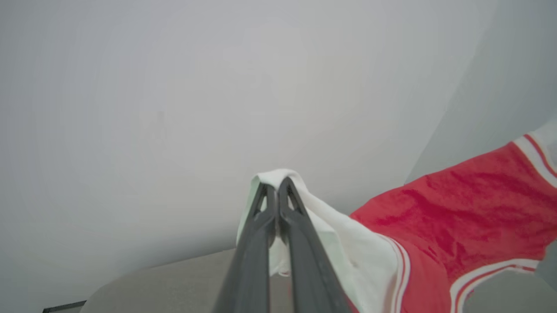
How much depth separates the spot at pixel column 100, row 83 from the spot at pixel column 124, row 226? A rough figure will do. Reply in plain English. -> 19 cm more distance.
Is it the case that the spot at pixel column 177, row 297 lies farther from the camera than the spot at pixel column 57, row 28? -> yes
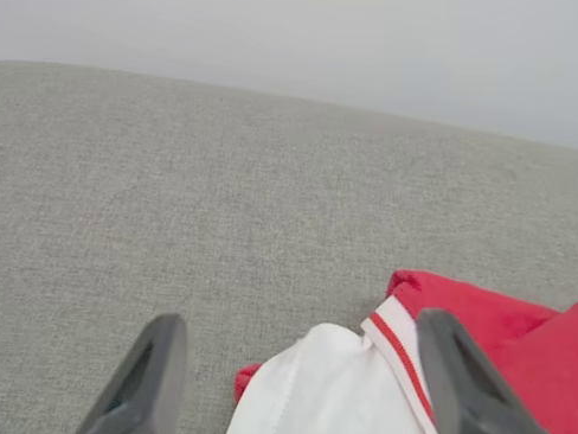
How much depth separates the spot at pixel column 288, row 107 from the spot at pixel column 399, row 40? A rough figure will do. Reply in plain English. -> 16 cm more distance.
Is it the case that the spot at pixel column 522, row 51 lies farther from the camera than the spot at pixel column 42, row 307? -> yes
